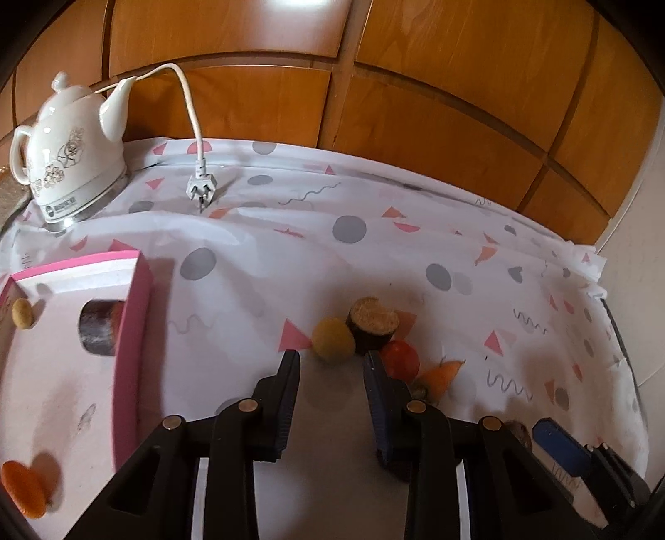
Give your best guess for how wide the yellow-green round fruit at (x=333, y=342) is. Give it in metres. Looks like 0.024 m.
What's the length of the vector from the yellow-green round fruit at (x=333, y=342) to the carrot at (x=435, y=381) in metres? They're about 0.071 m apart.
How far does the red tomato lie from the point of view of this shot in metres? 0.146 m, roughly.
